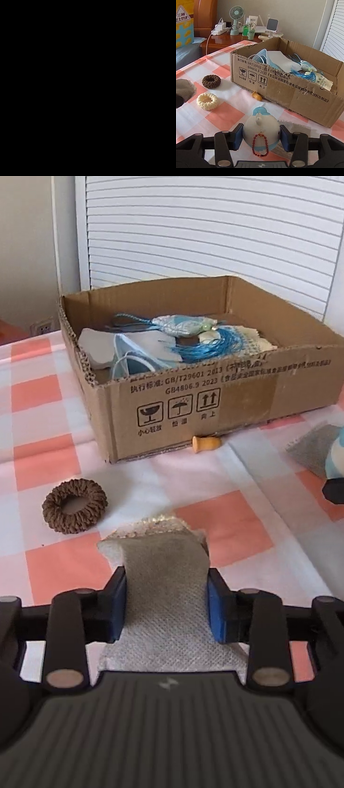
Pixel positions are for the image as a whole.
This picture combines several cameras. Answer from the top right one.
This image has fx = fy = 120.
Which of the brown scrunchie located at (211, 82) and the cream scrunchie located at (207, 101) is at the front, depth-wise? the cream scrunchie
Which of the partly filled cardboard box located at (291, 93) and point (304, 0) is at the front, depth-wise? the partly filled cardboard box located at (291, 93)
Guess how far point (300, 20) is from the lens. 87.7 cm
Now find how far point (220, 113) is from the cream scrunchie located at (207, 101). 3.9 cm
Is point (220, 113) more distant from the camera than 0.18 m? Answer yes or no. yes
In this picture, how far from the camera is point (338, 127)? 22.3 cm
